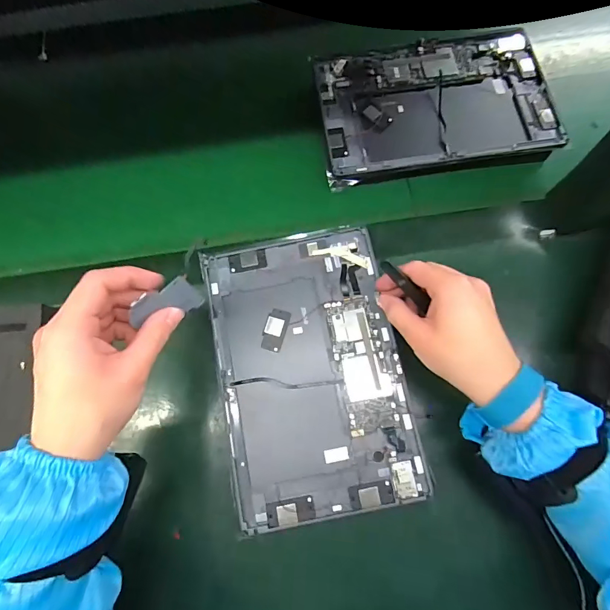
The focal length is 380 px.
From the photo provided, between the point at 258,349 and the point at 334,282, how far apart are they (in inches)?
3.84

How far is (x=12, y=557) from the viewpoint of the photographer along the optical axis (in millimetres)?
200

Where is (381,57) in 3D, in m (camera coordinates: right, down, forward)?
(0.090, -0.292, 0.451)

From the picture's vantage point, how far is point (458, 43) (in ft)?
1.491

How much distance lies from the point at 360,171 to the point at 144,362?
0.947ft

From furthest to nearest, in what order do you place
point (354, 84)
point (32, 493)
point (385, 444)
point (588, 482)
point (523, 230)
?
point (354, 84) → point (523, 230) → point (385, 444) → point (588, 482) → point (32, 493)

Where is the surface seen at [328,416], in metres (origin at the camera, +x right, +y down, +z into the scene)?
(0.021, 0.101, 0.347)

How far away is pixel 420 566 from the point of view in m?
0.346

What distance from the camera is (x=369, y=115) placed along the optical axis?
1.395 ft

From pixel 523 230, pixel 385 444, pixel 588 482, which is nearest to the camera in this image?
pixel 588 482

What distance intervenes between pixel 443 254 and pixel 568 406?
18.9 centimetres

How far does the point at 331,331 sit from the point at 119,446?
224 mm

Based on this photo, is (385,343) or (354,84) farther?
(354,84)

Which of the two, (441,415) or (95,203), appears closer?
(441,415)

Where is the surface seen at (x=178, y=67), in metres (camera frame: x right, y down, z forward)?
(-0.197, -0.371, 0.596)

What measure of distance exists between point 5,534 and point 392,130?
0.458m

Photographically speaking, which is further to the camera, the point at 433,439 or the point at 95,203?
the point at 95,203

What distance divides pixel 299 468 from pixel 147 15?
0.612 m

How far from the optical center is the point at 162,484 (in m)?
0.368

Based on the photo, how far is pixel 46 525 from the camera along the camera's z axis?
0.206 metres

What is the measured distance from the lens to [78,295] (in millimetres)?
238

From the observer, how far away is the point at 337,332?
0.361 meters

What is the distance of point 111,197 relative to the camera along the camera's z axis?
448 mm
